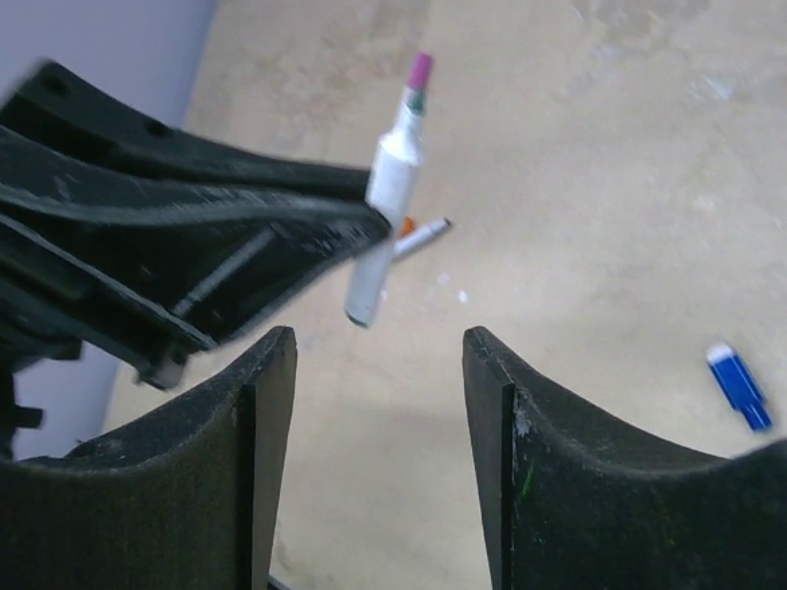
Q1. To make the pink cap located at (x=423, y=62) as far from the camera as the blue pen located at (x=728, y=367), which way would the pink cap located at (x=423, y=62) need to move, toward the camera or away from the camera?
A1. Toward the camera.

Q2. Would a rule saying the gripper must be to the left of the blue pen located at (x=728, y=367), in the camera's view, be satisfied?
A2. Yes.

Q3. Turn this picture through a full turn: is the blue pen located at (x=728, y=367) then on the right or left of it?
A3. Right.

